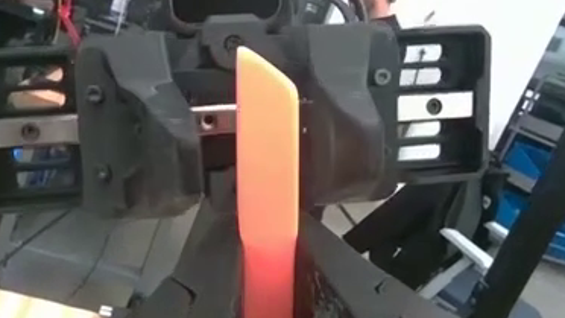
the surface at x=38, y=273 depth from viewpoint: 1885 mm.
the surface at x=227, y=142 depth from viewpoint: 180 mm.
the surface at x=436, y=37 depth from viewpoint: 182 mm.
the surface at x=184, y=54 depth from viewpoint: 180 mm.
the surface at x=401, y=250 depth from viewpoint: 2290 mm.
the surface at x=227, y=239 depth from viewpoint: 90 mm.
